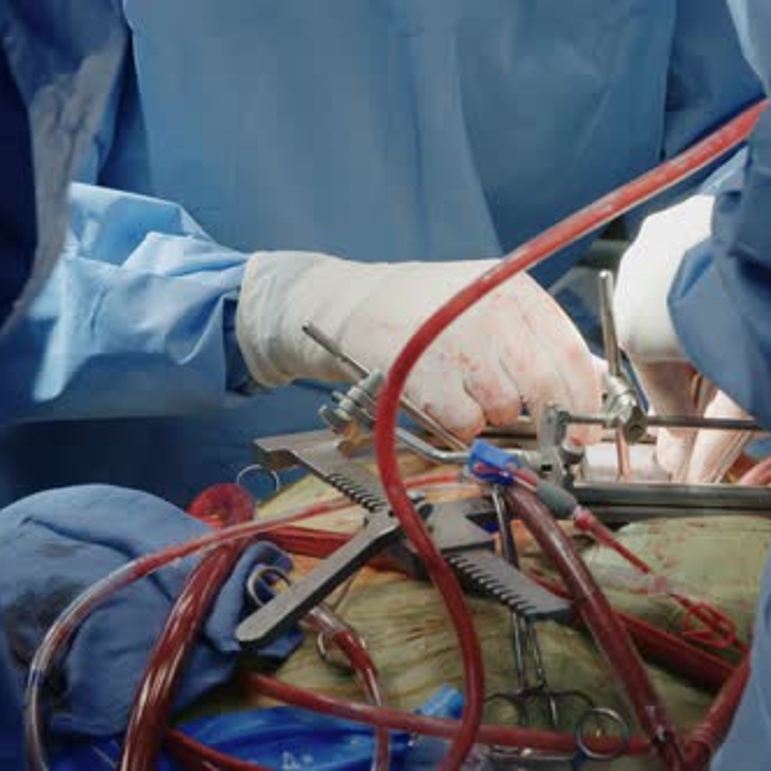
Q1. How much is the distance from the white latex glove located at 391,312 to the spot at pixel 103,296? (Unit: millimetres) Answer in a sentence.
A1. They're about 172 millimetres apart.

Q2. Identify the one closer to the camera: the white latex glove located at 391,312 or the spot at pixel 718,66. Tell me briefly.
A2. Looks like the white latex glove located at 391,312.

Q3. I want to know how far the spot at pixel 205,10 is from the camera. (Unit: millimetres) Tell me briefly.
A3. 877 millimetres or so.

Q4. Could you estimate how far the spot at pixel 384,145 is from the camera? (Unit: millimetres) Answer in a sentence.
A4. I'd estimate 945 millimetres.

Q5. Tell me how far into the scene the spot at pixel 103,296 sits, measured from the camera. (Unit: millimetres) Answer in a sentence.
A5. The spot at pixel 103,296 sits about 835 millimetres away.

